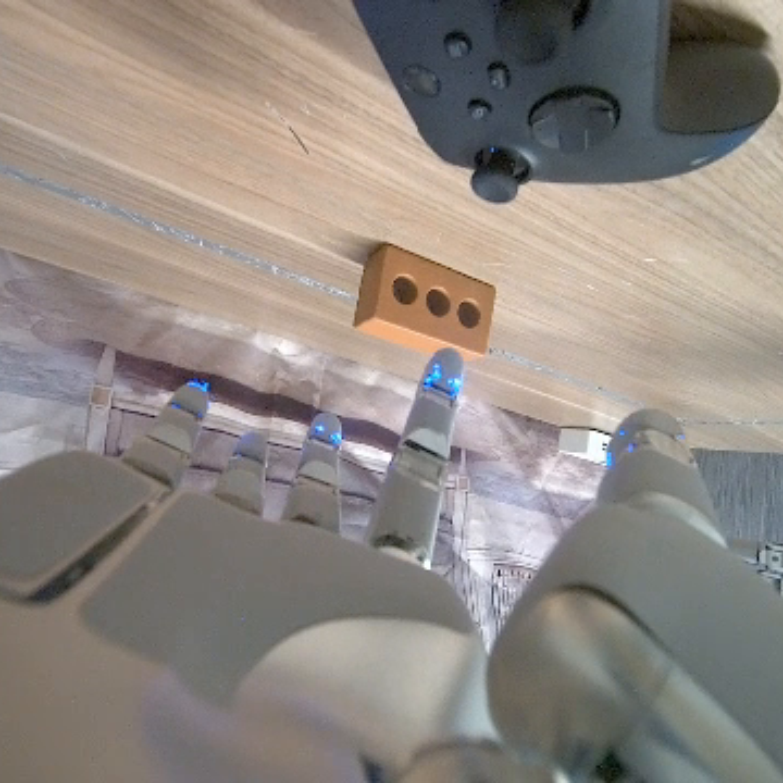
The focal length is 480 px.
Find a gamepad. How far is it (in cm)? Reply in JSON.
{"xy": [568, 79], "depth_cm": 12.4}
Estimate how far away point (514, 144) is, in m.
0.15
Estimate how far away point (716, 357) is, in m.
0.42
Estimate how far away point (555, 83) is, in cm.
12.6
